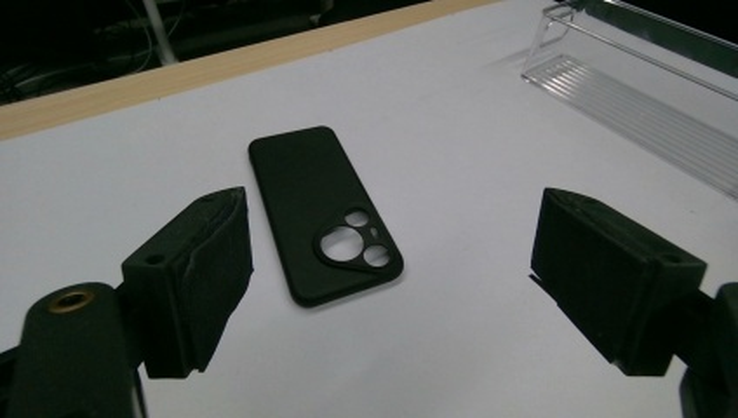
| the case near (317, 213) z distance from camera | 27.6 cm. |
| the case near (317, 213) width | 7.5 cm. |
